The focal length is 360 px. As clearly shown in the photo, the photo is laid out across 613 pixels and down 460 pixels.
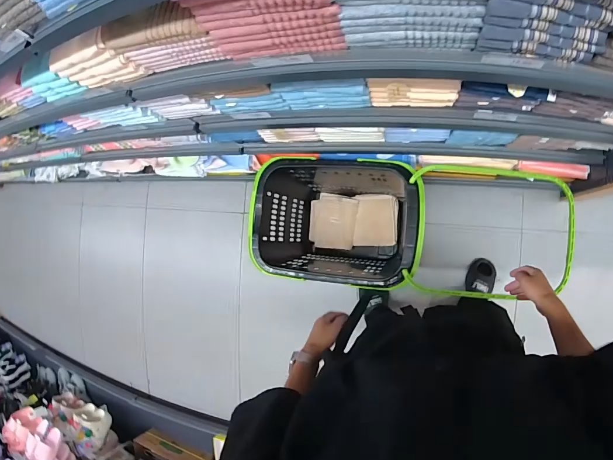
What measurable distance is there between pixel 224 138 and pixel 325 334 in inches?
29.30

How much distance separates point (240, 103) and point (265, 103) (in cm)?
6.2

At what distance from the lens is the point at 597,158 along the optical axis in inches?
33.61

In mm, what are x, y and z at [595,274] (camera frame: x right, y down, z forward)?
(1332, 222, 1260)

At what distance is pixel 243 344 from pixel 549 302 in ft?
4.537

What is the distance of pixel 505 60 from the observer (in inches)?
17.01

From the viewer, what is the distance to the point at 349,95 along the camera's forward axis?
0.685 m

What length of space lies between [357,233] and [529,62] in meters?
1.025

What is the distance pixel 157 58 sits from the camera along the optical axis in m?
0.546

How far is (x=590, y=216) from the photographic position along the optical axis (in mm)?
1281

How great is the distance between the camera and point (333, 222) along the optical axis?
1443mm

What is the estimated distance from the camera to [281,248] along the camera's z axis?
1.335 metres

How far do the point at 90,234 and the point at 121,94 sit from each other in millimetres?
1631

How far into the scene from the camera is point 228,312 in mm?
1653

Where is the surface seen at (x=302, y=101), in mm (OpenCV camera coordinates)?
(-13, -283, 758)

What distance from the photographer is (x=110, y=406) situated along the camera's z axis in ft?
5.137

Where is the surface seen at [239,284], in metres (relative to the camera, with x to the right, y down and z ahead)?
(-0.312, 0.249, 1.622)

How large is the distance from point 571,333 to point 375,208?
985 mm
